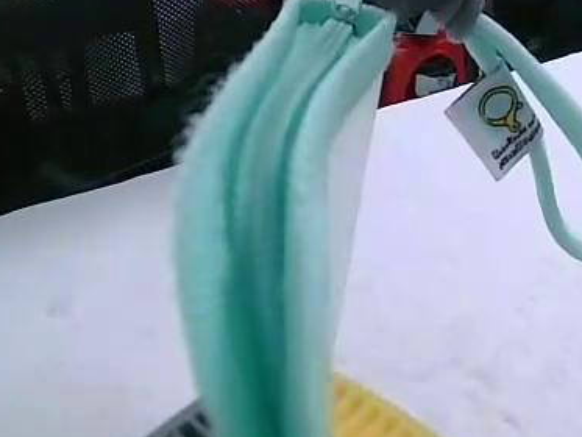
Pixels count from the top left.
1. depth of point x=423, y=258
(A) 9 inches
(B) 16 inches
B
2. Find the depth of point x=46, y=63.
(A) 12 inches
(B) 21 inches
B
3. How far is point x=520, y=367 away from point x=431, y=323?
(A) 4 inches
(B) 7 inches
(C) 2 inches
C
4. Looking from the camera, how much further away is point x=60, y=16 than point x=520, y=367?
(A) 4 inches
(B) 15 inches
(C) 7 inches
C
